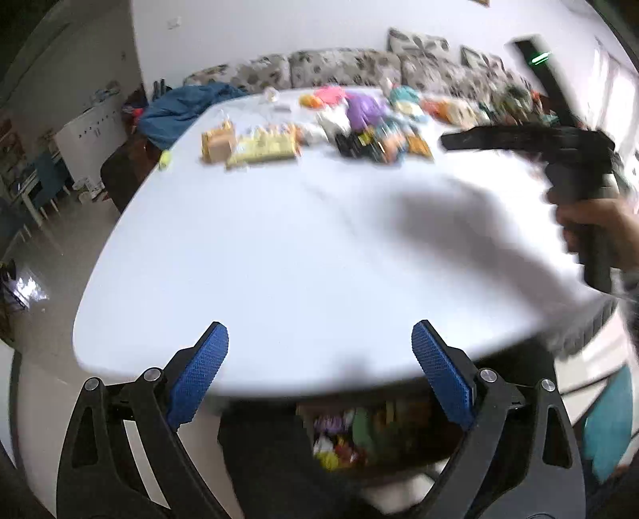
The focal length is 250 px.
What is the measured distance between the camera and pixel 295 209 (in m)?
0.248

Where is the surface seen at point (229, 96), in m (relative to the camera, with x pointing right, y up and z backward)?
(-0.521, 0.953, -1.120)

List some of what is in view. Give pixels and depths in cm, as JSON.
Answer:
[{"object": "cardboard box", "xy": [360, 435], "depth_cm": 59.1}, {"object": "white tabletop", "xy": [280, 248], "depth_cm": 21.3}]

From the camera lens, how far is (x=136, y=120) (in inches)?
42.96

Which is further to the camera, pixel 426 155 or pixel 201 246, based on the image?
pixel 426 155

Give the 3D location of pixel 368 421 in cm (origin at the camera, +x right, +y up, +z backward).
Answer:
(15.0, -48.3, -61.5)

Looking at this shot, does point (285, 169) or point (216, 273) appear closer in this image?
point (216, 273)

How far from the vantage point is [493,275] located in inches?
7.19

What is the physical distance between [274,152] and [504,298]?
0.322 m

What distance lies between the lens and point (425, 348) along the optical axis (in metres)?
0.096

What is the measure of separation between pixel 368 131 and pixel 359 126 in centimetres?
1.9

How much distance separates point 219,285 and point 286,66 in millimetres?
1730

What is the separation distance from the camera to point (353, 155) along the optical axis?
12.16 inches

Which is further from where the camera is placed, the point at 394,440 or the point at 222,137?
the point at 394,440

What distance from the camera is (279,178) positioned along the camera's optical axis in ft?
0.953

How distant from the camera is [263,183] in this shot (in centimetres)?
28.5

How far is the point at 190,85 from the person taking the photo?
125.2 cm

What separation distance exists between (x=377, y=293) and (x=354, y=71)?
5.735 feet
